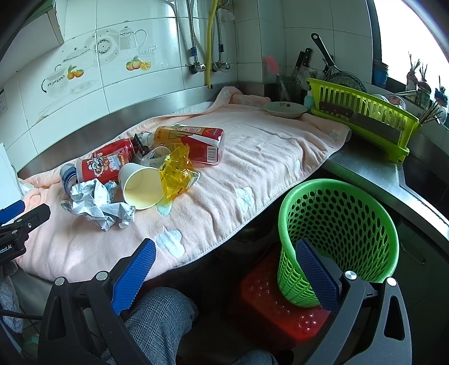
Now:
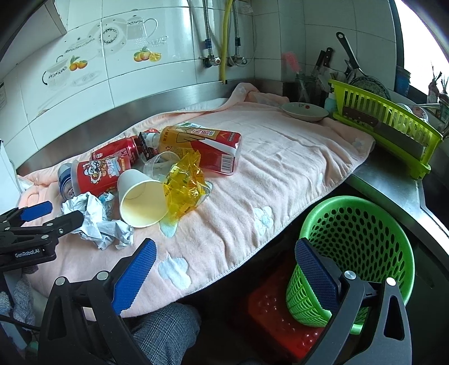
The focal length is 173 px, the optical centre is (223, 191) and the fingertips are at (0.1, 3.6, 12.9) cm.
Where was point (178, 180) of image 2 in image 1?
[171, 166]
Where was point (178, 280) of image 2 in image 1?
[173, 249]
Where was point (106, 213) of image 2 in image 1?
[110, 198]
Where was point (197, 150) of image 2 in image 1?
[187, 144]
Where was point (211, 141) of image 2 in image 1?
[198, 136]
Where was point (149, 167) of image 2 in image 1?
[145, 162]
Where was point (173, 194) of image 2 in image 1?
[167, 179]
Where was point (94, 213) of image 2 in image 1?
[100, 196]
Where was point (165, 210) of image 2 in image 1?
[161, 194]
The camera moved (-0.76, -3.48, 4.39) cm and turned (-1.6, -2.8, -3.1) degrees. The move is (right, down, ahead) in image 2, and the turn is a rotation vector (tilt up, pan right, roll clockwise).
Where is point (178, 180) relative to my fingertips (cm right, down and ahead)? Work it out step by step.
Match in image 1: (171, 166)
Lens distortion: too large to triangulate
Depth by eye ≈ 21.5 cm
Right of the camera ≈ -5.8 cm
Down from the camera ≈ -1.4 cm
Offset = (right, down, depth) - fingertips = (-5.8, -1.4, 21.5) - (0.1, 3.6, 12.9) = (-5.9, -5.0, 8.6) cm
Between the fingers? no
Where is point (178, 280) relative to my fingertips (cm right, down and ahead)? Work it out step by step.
Match in image 1: (173, 249)
Lens distortion: too large to triangulate
Depth by eye ≈ 17.4 cm
Right of the camera ≈ -5.2 cm
Down from the camera ≈ 10.2 cm
Offset = (right, down, depth) - fingertips = (-5.2, 10.2, 17.4) - (0.1, 3.6, 12.9) = (-5.3, 6.6, 4.5) cm
Between the fingers? no
